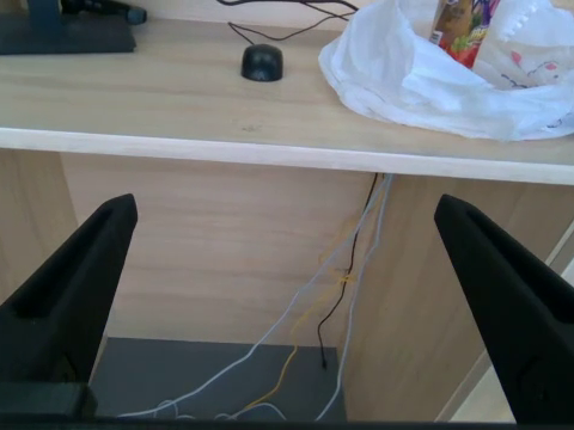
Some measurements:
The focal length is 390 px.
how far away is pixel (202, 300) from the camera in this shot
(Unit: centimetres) Close to 110.8 centimetres.
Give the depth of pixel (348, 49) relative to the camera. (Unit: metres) 0.430 metres from the camera.
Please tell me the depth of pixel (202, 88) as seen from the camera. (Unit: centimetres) About 43.4 centimetres.
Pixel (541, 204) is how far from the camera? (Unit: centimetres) Maybe 46.7 centimetres.
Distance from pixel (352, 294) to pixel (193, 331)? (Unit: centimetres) Best guess: 50.4 centimetres.
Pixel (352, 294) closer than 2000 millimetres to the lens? Yes
